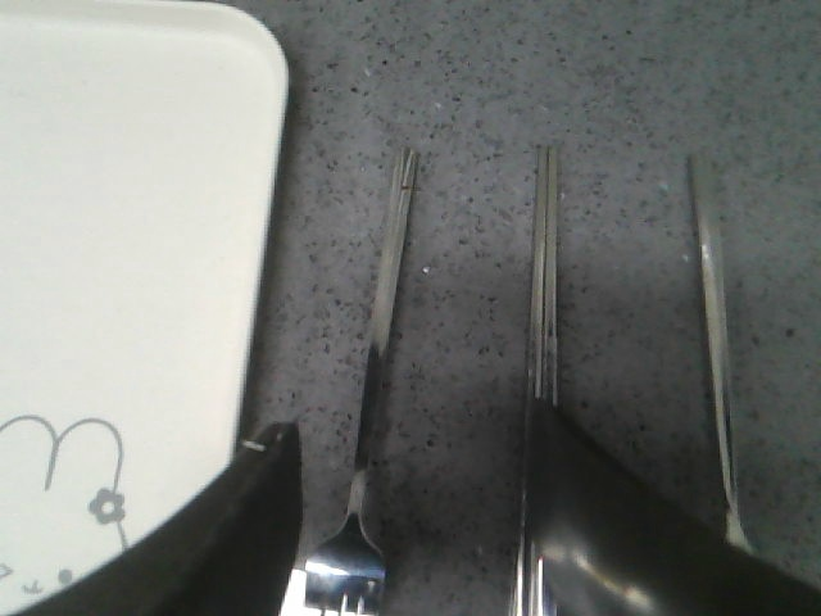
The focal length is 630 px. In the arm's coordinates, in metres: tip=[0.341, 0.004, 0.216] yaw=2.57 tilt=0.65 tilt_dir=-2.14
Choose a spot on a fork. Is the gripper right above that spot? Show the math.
Fork: pixel (347, 567)
Spot straight below the gripper: (424, 473)
Gap right in the image ≈ -0.026 m
Gap up in the image ≈ -0.028 m
Image right, in the arm's axes = (cos(yaw), sin(yaw)) = (cos(2.57), sin(2.57)) = (-0.841, 0.541)
Image up, in the arm's axes = (-sin(yaw), cos(yaw)) = (-0.541, -0.841)
Move = gap right × image right + gap up × image up = -0.026 × (-0.841, 0.541) + (-0.028) × (-0.541, -0.841) = (0.037, 0.009) m
Target = tip + move = (0.341, 0.004) + (0.037, 0.009) = (0.378, 0.013) m
Length of the move = √(0.037² + 0.009²) = 0.038 m
Lined up (within 0.02 m)? 0.038 ≥ 0.02, so no
